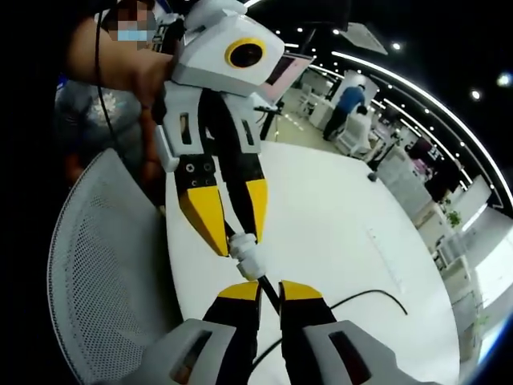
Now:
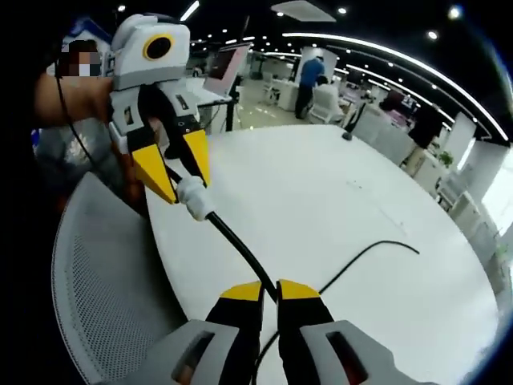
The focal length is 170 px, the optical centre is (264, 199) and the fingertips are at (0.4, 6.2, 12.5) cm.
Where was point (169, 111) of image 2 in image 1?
[232, 136]
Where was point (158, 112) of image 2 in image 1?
[216, 130]
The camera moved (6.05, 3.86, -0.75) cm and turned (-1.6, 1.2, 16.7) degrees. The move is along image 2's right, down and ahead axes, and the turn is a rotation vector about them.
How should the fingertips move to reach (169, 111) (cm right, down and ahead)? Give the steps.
Match in image 1: (232, 136)
Lens distortion: too large to triangulate
Depth by eye ≈ 13.6 cm
Right of the camera ≈ -9.6 cm
Down from the camera ≈ -8.9 cm
Offset = (right, down, depth) - fingertips = (-9.6, -8.9, 13.6) - (0.4, 6.2, 12.5) = (-10.0, -15.1, 1.1) cm
Between the fingers? no
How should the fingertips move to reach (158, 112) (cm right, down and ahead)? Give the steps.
Match in image 1: (216, 130)
Lens distortion: too large to triangulate
Depth by eye ≈ 14.3 cm
Right of the camera ≈ -11.7 cm
Down from the camera ≈ -9.6 cm
Offset = (right, down, depth) - fingertips = (-11.7, -9.6, 14.3) - (0.4, 6.2, 12.5) = (-12.1, -15.8, 1.8) cm
Between the fingers? no
